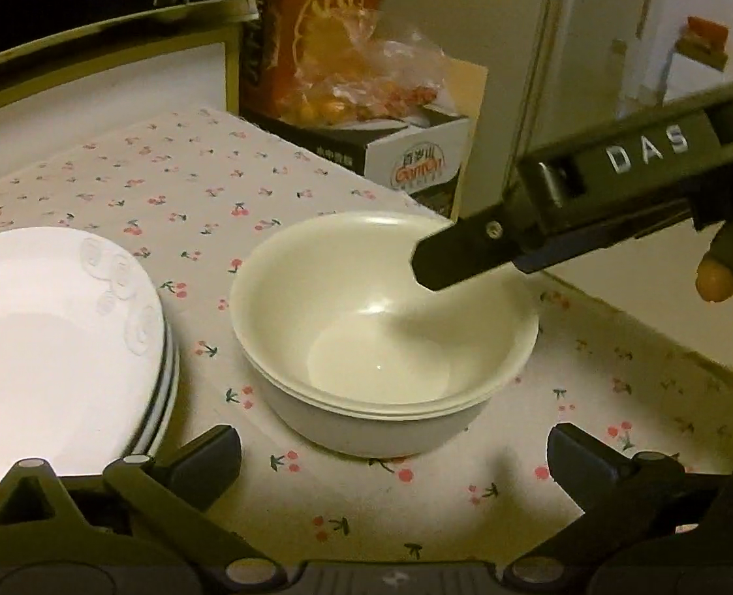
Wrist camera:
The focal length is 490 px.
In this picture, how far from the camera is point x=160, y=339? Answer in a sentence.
Point x=160, y=339 lies at roughly 168 mm from the camera.

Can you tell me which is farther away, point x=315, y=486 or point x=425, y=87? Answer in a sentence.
Comparing point x=425, y=87 and point x=315, y=486, the more distant object is point x=425, y=87.

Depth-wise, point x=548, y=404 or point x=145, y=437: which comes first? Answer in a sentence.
For point x=548, y=404 versus point x=145, y=437, closer to the camera is point x=145, y=437.

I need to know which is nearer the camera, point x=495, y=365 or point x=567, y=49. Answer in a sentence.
Of point x=495, y=365 and point x=567, y=49, the shallower in depth is point x=495, y=365.

